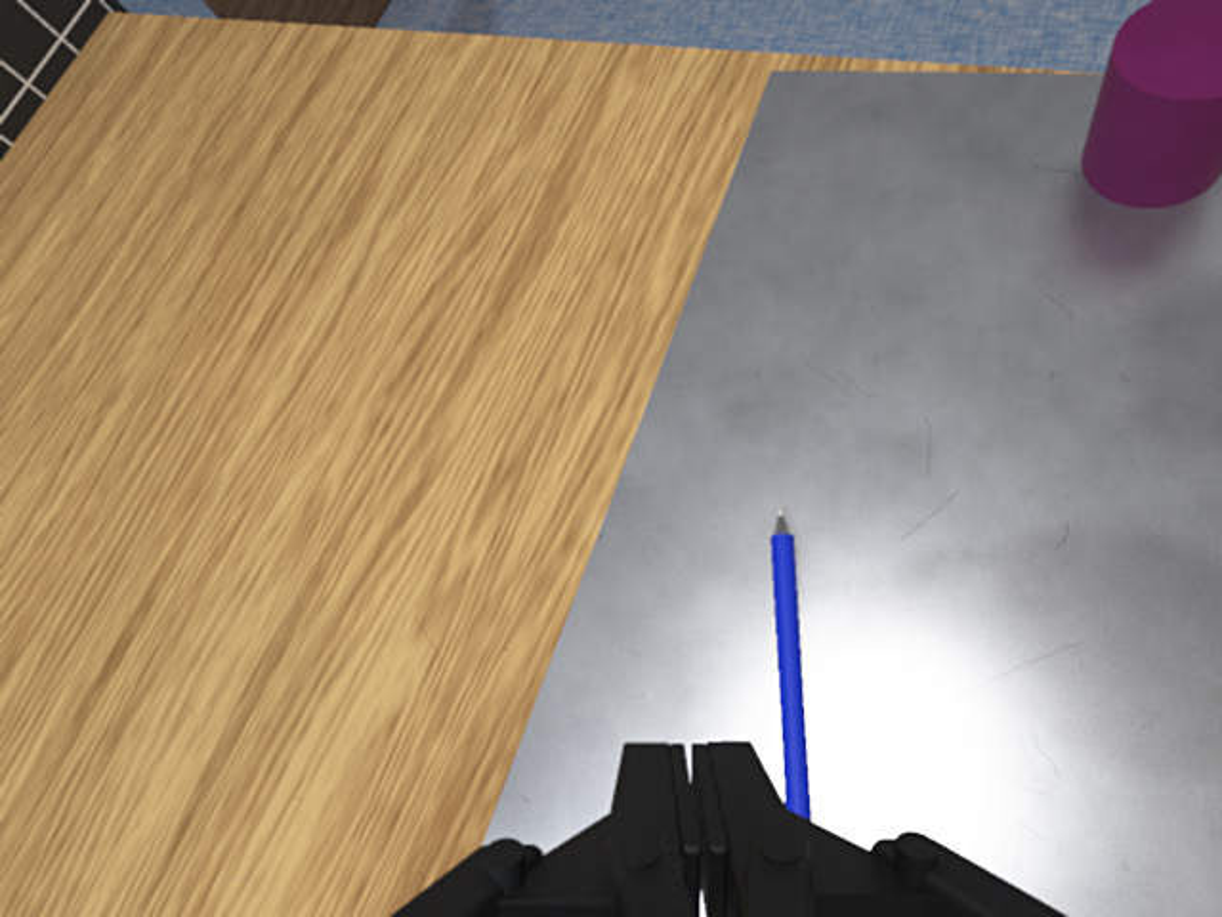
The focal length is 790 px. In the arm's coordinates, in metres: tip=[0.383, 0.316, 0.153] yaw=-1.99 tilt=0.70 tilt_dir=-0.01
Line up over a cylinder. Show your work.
Cylinder: pixel (1159, 107)
Going straight down, the gripper lands at: (802, 786)
Error right in the image ~ 0.135 m
Error up in the image ~ 0.193 m
Image right, in the arm's axes = (cos(yaw), sin(yaw)) = (cos(-1.99), sin(-1.99)) = (-0.407, -0.913)
Image up, in the arm's axes = (-sin(yaw), cos(yaw)) = (0.913, -0.407)
Move = error right * image right + error up * image up = 0.135 * (-0.407, -0.913) + 0.193 * (0.913, -0.407) = (0.121, -0.202) m
Target = tip + move = (0.383, 0.316) + (0.121, -0.202) = (0.504, 0.114) m
Length of the move = sqrt(0.121**2 + (-0.202)**2) = 0.235 m
Already lined up (within 0.02 m)? 0.235 >= 0.02, so no
